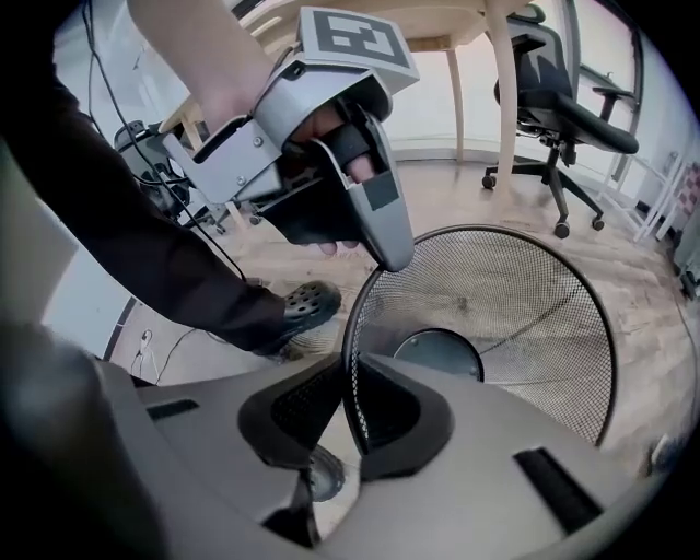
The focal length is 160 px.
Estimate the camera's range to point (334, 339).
Around 381 mm.
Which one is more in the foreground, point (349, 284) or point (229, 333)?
Pretty sure it's point (229, 333).
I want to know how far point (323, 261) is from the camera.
Close to 541 mm.
